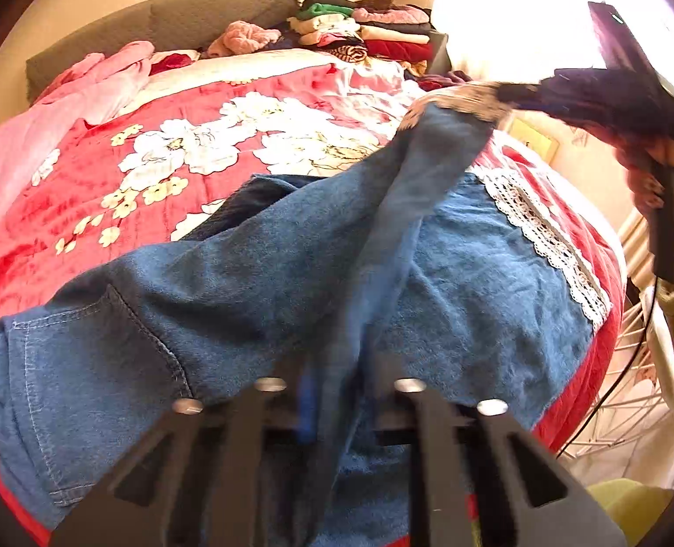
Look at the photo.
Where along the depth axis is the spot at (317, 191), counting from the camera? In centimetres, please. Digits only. 14.3
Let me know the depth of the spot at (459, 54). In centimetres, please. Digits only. 124.5
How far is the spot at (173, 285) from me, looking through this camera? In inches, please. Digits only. 4.0
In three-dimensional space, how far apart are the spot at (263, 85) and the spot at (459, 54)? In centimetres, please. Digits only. 177.3
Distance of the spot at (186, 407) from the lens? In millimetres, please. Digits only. 64
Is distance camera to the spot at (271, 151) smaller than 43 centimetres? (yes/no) yes
